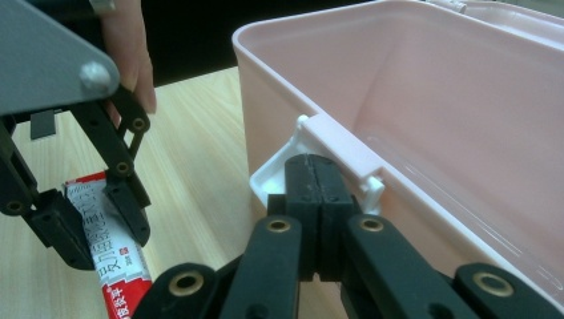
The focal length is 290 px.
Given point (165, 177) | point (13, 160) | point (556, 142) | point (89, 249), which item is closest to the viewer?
point (13, 160)

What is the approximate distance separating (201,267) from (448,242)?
0.07 metres

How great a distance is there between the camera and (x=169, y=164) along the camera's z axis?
0.26 meters

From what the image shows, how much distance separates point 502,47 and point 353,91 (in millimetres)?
106

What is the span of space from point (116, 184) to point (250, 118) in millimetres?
79

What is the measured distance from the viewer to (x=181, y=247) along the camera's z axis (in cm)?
20.5

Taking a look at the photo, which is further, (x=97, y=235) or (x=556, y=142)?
(x=556, y=142)

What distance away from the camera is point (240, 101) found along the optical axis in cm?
33.5

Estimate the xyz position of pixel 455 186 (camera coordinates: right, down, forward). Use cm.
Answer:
(14.8, 2.4, 24.5)

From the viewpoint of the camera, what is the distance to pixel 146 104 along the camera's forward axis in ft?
0.43

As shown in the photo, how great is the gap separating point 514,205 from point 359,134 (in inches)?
5.39

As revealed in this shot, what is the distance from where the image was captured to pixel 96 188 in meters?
0.16

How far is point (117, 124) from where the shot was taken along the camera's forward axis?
0.434ft

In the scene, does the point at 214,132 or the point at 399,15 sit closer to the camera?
the point at 399,15

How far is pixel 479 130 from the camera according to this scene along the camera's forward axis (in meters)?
0.21

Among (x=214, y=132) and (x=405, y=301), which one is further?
(x=214, y=132)

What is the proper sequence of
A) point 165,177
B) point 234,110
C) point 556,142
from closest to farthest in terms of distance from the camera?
point 556,142, point 165,177, point 234,110

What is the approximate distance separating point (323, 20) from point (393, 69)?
91mm

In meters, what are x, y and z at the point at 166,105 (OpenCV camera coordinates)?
(-0.129, -0.061, 0.326)

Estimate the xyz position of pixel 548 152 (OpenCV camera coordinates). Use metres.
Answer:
(0.171, -0.004, 0.184)

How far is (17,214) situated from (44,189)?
15.3cm

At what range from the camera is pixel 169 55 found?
0.41 meters

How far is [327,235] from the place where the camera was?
0.238ft
